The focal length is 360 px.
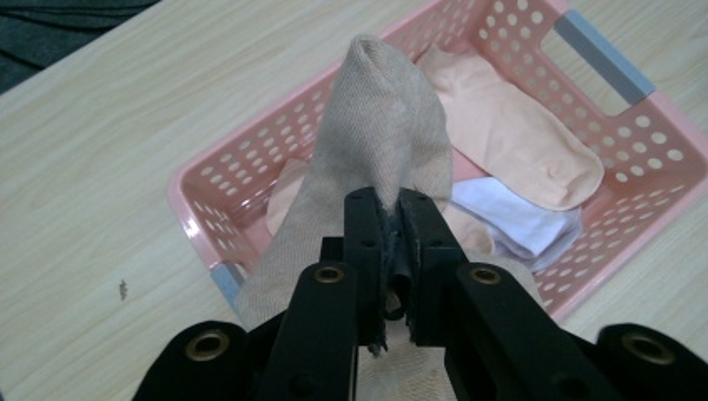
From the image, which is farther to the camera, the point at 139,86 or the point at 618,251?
the point at 139,86

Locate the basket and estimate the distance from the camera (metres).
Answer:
(207, 189), 0.256 metres

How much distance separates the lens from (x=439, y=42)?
308 mm

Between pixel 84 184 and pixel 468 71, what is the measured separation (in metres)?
0.35

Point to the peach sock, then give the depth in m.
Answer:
[510,139], 0.313 m

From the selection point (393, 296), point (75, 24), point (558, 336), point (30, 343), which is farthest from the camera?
point (75, 24)

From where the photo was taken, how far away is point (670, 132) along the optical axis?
240mm

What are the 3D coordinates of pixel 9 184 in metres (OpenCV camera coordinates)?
(-0.299, -0.014, 0.312)

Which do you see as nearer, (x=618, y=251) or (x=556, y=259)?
(x=618, y=251)

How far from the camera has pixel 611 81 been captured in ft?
0.83

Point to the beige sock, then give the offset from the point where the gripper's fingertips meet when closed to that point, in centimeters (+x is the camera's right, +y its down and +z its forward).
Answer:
(379, 142), offset (-0.3, -2.2, -1.9)

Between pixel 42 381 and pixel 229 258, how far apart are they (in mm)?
201

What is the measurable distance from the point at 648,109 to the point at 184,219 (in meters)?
0.31

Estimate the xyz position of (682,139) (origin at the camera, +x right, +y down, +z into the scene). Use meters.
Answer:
(0.215, -0.040, 0.236)

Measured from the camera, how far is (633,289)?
29.5cm

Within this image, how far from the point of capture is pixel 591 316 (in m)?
0.29

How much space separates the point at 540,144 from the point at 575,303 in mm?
153

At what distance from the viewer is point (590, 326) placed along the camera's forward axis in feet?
0.94

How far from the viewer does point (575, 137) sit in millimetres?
301

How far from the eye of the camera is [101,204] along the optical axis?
30.8 cm
